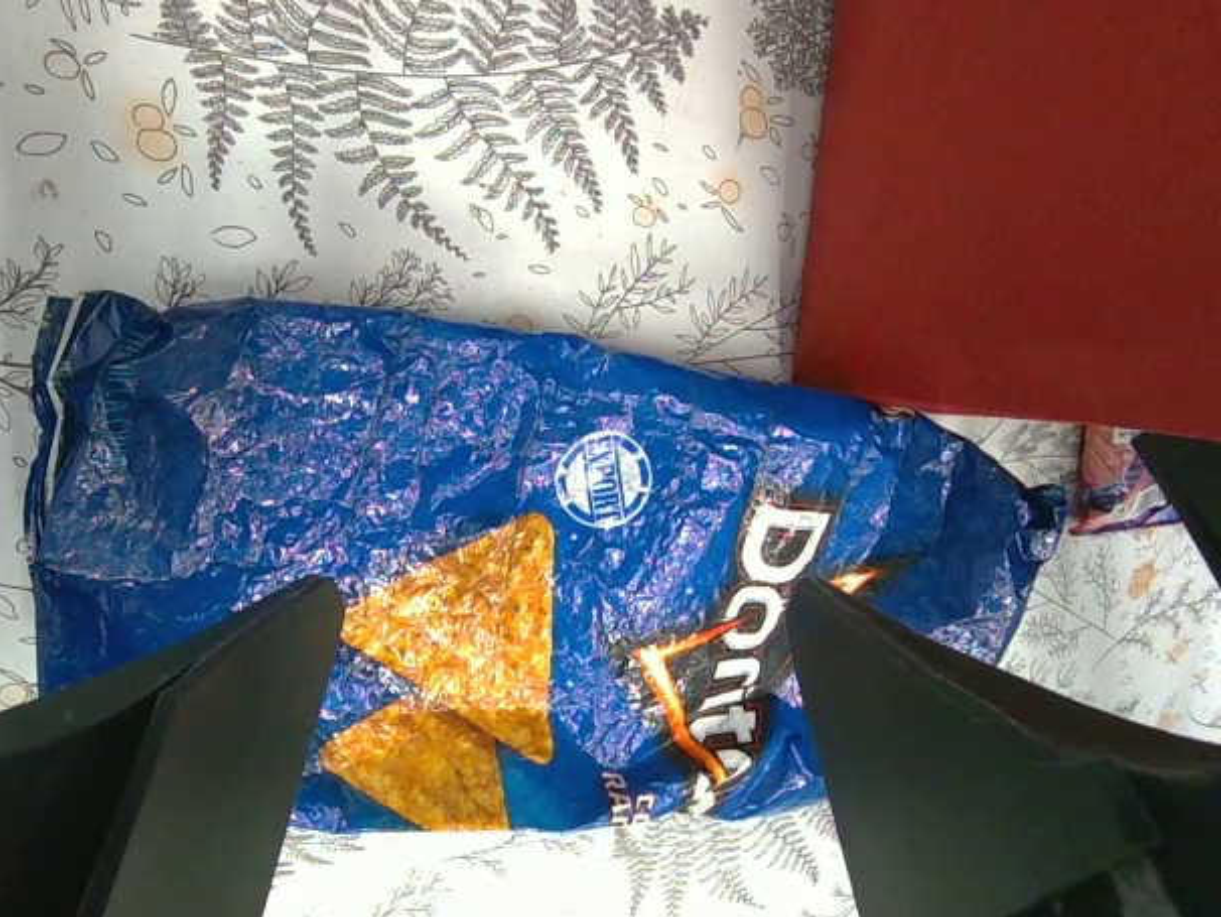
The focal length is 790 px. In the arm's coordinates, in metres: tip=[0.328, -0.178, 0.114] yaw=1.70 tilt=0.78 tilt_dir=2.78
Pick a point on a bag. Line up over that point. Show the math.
Bag: at (565, 533)
Where the gripper would land: (446, 508)
Offset right in the image ~ 0.034 m
Offset up in the image ~ -0.009 m
Image right, in the arm's axes = (cos(yaw), sin(yaw)) = (cos(1.70), sin(1.70)) = (-0.129, 0.992)
Image up, in the arm's axes = (-sin(yaw), cos(yaw)) = (-0.992, -0.129)
Move = offset right * image right + offset up * image up = 0.034 * (-0.129, 0.992) + (-0.009) * (-0.992, -0.129) = (0.005, 0.035) m
Target = tip + move = (0.328, -0.178) + (0.005, 0.035) = (0.333, -0.143) m
Distance to move = sqrt(0.005**2 + 0.035**2) = 0.035 m
Lined up before moving (within 0.02 m)? 0.035 >= 0.02, so no
